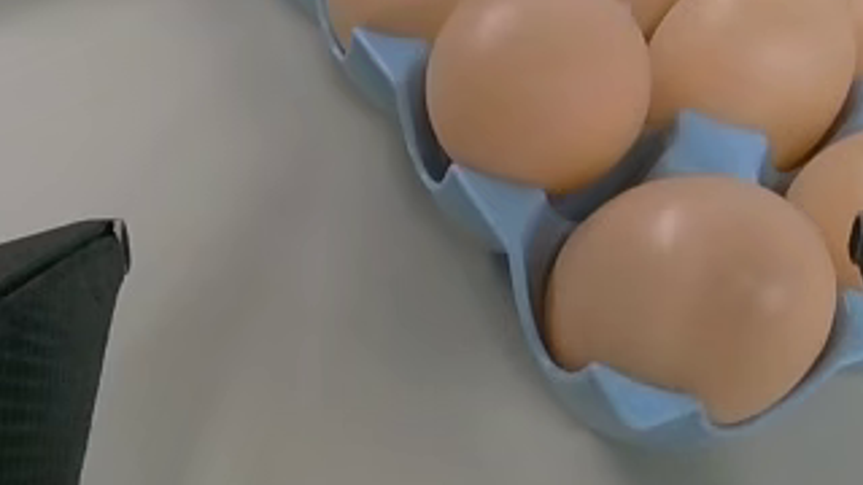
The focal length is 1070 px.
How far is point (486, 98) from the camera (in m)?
0.192
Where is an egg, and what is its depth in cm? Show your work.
Location: (694, 286)
Endpoints: (567, 242), (825, 336)
Size in the image = sqrt((825 - 567)^2 + (336 - 242)^2) = 275 px
Actual size: about 4.3 cm
Distance from the camera = focal length * actual size / size in the image = 1070 * 4.3 / 275 = 16.7 cm
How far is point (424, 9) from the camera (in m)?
0.223
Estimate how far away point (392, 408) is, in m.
0.186
